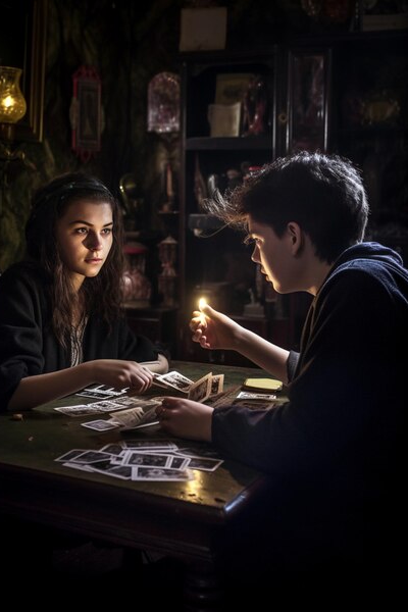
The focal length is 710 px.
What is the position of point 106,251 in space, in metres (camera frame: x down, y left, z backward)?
(-0.20, 0.36, -2.58)

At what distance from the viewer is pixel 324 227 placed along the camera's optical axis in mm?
1847

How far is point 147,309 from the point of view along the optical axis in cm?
505

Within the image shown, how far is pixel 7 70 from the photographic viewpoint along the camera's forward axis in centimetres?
395

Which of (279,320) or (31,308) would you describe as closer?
(31,308)

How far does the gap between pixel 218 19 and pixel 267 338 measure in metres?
2.26

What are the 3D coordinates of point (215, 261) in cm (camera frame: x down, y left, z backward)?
(-35, -9, -549)

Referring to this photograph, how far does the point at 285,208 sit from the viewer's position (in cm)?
189

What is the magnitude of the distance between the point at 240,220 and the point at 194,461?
0.81m

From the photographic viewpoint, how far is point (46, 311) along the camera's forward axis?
253 cm

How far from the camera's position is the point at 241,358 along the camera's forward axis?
4.69 m

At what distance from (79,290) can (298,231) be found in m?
1.14

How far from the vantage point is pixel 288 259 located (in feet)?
6.27

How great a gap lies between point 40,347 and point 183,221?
9.22 feet

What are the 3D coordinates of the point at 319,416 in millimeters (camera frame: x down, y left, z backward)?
(235, -246, -1505)

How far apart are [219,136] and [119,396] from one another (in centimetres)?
307

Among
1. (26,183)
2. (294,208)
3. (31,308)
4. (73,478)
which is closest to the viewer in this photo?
(73,478)

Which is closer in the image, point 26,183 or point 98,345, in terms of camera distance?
point 98,345

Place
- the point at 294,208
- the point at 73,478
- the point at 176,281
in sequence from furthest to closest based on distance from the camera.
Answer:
the point at 176,281 → the point at 294,208 → the point at 73,478

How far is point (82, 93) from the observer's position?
5024mm

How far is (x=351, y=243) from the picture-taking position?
6.18 ft

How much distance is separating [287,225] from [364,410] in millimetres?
589

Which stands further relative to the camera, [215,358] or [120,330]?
[215,358]
